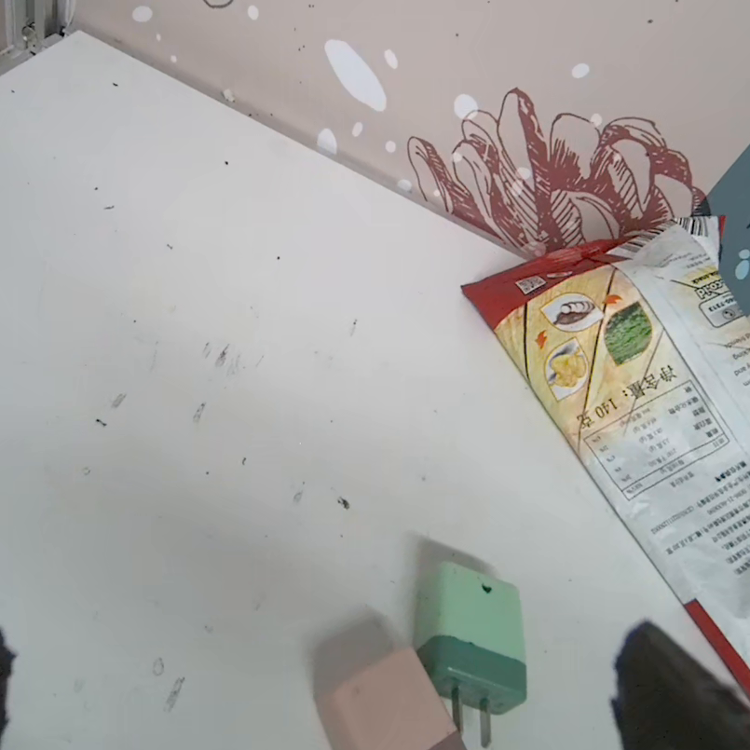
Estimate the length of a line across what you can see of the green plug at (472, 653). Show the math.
Real span ≈ 4.5 cm
Edges: (419, 658), (524, 649)
Span in the image = √((524 - 419)² + (658 - 649)²) = 105 px
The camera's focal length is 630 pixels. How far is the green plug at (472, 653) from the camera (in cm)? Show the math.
Depth = focal length × real span / span in the image = 630 × 4.5 / 105 = 27.0 cm
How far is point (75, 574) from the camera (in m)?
0.256
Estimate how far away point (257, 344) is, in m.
0.360
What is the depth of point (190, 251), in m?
0.392
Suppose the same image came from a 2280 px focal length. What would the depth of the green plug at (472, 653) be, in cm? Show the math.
Depth = focal length × real span / span in the image = 2280 × 4.5 / 105 = 97.7 cm
